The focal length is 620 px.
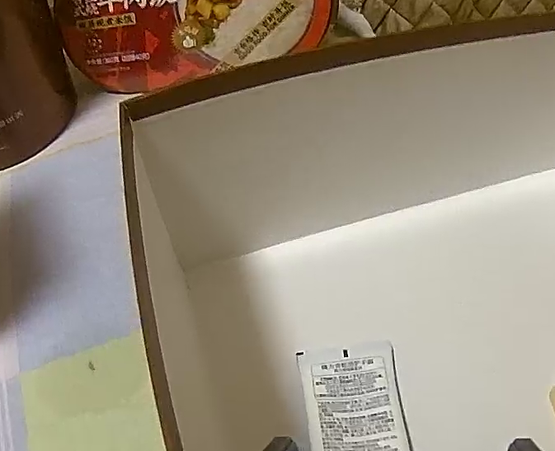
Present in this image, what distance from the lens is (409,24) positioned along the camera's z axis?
1.734 ft

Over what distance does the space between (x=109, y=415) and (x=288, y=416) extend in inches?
3.56

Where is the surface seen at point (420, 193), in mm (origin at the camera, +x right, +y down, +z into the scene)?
(79, -19, 339)

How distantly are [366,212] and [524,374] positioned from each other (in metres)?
0.124

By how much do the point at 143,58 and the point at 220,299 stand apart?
0.214 meters

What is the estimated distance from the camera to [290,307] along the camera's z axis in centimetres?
31.2

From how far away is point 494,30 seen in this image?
10.74 inches

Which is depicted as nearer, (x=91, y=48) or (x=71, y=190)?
(x=71, y=190)

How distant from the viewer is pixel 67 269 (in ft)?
1.156

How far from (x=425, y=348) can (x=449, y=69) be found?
0.446 feet

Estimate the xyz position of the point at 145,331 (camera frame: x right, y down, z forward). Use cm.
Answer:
(-4.0, 3.0, 17.8)

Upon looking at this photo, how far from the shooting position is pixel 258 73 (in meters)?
0.263

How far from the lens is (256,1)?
16.04 inches

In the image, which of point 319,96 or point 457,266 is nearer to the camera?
point 319,96

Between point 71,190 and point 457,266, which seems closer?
point 457,266

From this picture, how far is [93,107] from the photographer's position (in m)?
0.457

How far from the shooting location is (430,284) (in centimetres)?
31.1
